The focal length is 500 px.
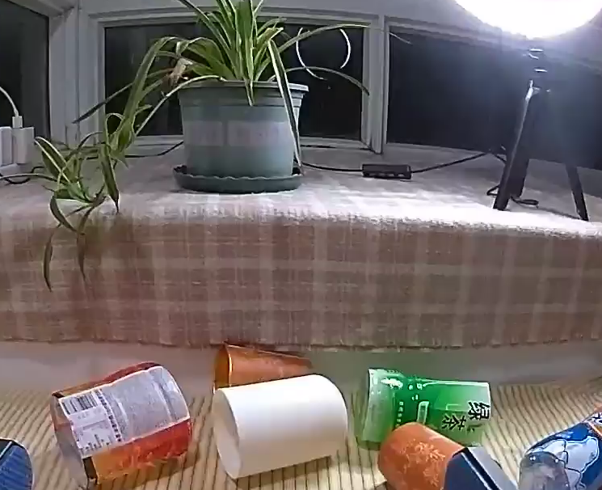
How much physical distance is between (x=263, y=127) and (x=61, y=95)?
0.74 metres

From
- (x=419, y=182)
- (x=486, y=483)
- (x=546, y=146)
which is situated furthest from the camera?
(x=546, y=146)

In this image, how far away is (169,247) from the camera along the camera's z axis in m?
0.43

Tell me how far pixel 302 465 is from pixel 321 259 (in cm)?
18.2

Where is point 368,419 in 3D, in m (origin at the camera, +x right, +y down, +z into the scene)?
(0.060, 0.145, 0.400)

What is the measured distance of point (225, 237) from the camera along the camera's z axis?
0.44m

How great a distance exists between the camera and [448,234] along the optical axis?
46.0 centimetres

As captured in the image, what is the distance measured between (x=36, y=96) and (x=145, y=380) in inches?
36.02

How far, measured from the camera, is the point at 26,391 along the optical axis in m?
0.45

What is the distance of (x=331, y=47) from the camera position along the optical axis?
1164 mm

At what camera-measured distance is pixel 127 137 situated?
1.314 ft

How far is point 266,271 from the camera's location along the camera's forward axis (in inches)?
17.68

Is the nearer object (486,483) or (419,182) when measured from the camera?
(486,483)

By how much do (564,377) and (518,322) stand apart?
4.78 inches

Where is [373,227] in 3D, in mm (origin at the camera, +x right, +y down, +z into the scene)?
(66, -16, 450)

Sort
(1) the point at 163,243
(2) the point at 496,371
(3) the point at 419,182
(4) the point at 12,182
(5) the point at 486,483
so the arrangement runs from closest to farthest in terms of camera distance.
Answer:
(5) the point at 486,483, (1) the point at 163,243, (2) the point at 496,371, (4) the point at 12,182, (3) the point at 419,182

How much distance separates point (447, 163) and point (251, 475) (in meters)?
1.01

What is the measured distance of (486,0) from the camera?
510 mm

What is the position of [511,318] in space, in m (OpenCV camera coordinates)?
(0.226, 0.072, 0.492)

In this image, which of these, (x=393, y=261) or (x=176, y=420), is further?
(x=393, y=261)

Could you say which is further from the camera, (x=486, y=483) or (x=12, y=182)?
(x=12, y=182)

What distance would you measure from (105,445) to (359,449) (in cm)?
22.1

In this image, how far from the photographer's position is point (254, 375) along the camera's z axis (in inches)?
16.54
